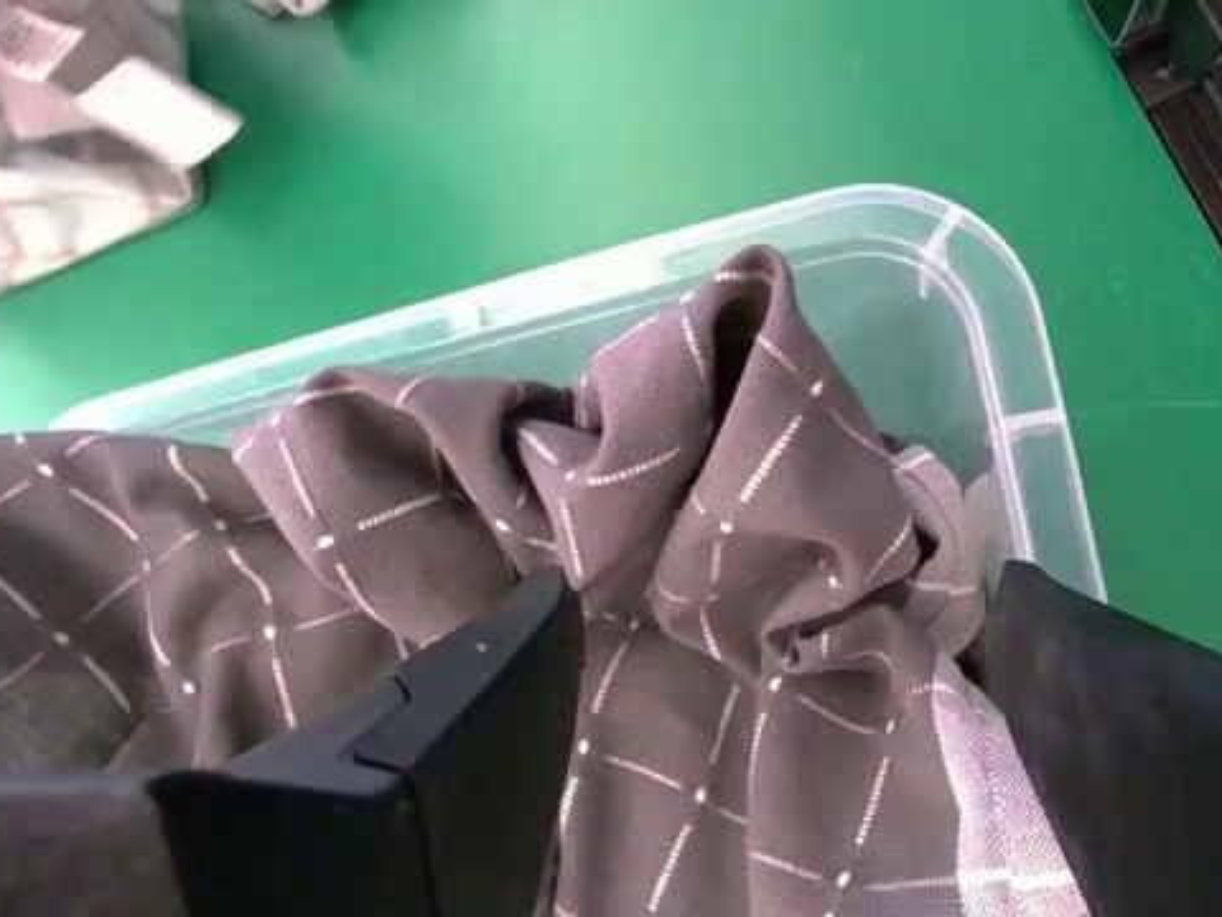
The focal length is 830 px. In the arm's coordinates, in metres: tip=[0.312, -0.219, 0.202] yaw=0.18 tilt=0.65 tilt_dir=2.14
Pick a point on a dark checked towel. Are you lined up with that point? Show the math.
Dark checked towel: pixel (726, 510)
Spot straight below the gripper: (851, 634)
Error right in the image: about -0.019 m
Error up in the image: about 0.022 m
Image right, in the arm's axes = (cos(yaw), sin(yaw)) = (cos(0.18), sin(0.18)) = (0.984, 0.179)
Image up, in the arm's axes = (-sin(yaw), cos(yaw)) = (-0.179, 0.984)
Move = error right * image right + error up * image up = -0.019 * (0.984, 0.179) + 0.022 * (-0.179, 0.984) = (-0.023, 0.018) m
Target = tip + move = (0.312, -0.219) + (-0.023, 0.018) = (0.289, -0.201) m
Length of the move = sqrt((-0.023)^2 + 0.018^2) = 0.029 m
Lined up (within 0.02 m)? 0.029 >= 0.02, so no
